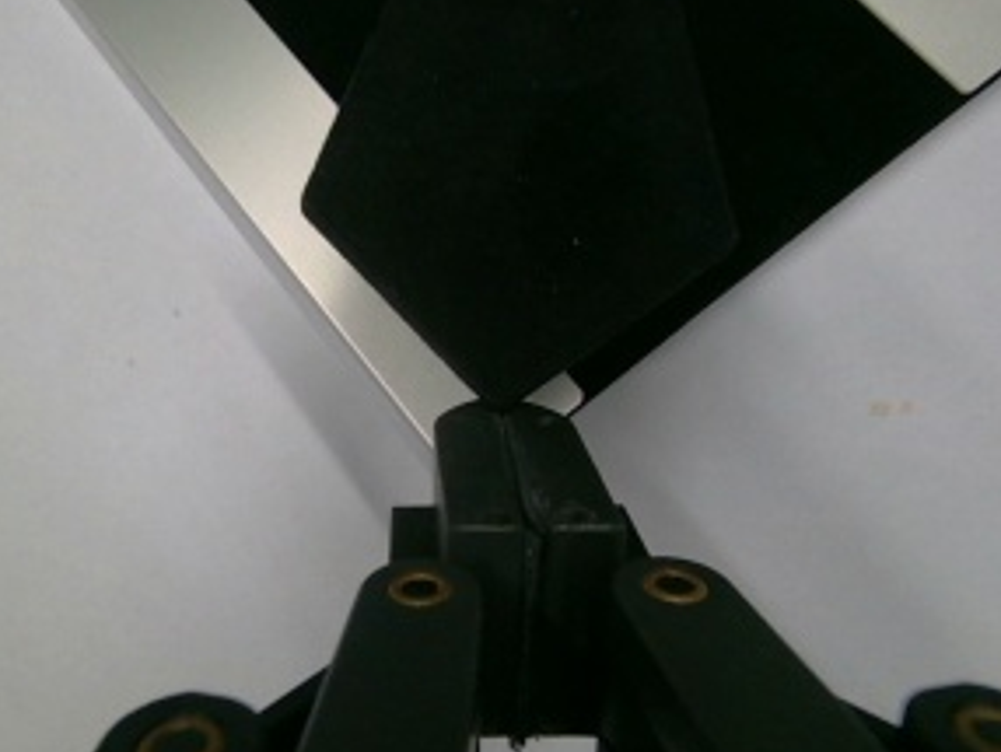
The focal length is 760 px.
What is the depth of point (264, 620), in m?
0.143
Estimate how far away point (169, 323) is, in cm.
15.5
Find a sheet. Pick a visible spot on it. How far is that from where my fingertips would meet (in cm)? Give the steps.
Where the fingertips would meet: pixel (492, 463), depth ≈ 11.2 cm
Sheet: pixel (533, 180), depth ≈ 8.8 cm
Forward = object depth − fingertip depth = 8.8 − 11.2 = -2.4 cm
Right of the fingertips ≈ 0.3 cm
Down from the fingertips ≈ -3.5 cm
Total distance = √(forward² + right² + down²) = √((-2.4)² + 0.3² + (-3.5)²) = 4.3 cm
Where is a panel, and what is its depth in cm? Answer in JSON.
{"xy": [236, 134], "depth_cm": 16.1}
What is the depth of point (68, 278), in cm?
15.8
